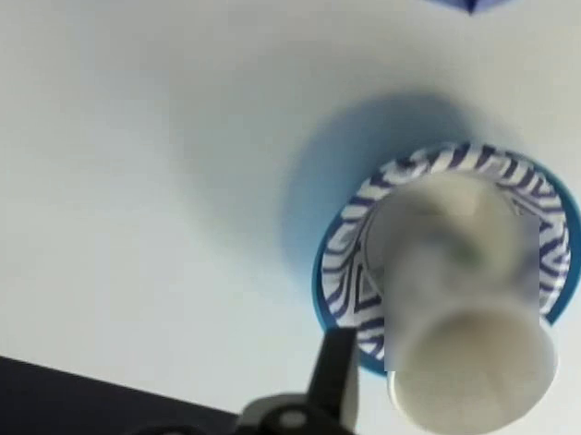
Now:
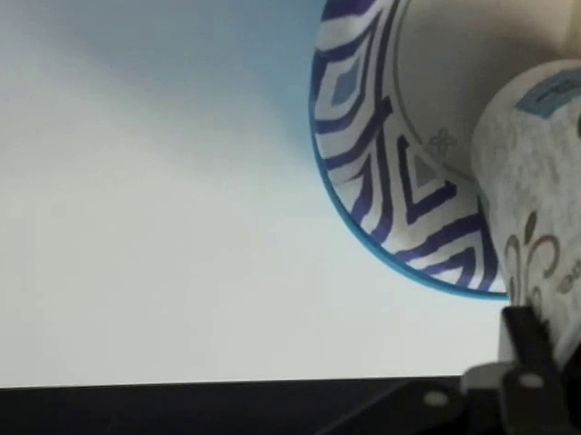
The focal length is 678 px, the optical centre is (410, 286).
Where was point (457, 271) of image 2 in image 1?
[372, 346]
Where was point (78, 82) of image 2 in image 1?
[178, 182]
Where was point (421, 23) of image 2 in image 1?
[388, 211]
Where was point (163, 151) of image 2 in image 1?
[207, 232]
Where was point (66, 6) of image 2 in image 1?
[192, 143]
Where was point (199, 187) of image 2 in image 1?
[218, 259]
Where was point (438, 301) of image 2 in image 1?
hidden
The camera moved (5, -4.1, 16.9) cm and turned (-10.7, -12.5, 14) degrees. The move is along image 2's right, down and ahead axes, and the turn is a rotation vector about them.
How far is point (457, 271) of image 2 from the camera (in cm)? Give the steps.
Match in image 1: (372, 346)
Lens distortion: small
With the camera's turn undone = (372, 346) rotated by (10.7, 12.5, -14) degrees = (520, 209)
Disparity in x = 520 - 457 = 63 px
Pixels from centre = 520 - 410 = 110 px
Depth = (focal length · move right - pixels from centre · move ahead) / disparity = (678 · 5 - 110 · 16.9) / 63 = (3390 - 1859) / 63 = 1531 / 63 = 24.3 cm
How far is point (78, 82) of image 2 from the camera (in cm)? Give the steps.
Match in image 1: (178, 182)
Lens distortion: small
With the camera's turn undone = (178, 182) rotated by (10.7, 12.5, -14) degrees = (294, 99)
Disparity in x = 294 - 78 = 216 px
Pixels from centre = 294 - 410 = -116 px
Depth = (focal length · move right - pixels from centre · move ahead) / disparity = (678 · 5 - (-116) · 16.9) / 216 = (3390 - (-1960.4)) / 216 = 5350.4 / 216 = 24.8 cm
